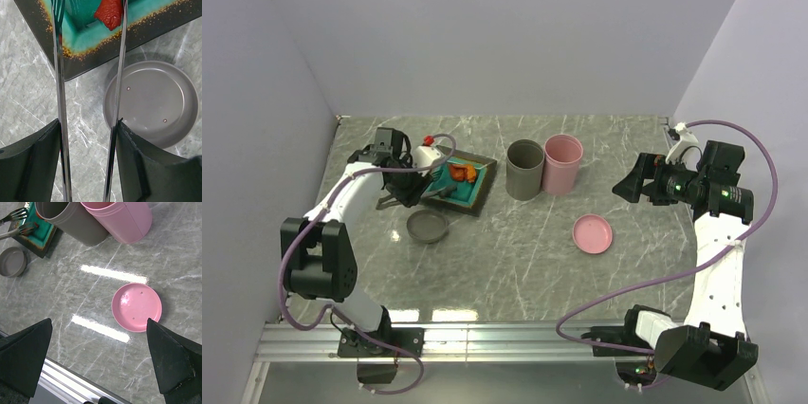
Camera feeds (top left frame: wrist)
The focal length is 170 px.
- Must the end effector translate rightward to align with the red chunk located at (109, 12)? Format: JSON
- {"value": true}
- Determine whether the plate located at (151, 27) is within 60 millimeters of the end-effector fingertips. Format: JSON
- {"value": false}
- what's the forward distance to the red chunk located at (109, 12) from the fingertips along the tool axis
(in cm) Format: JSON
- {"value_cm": 9.6}
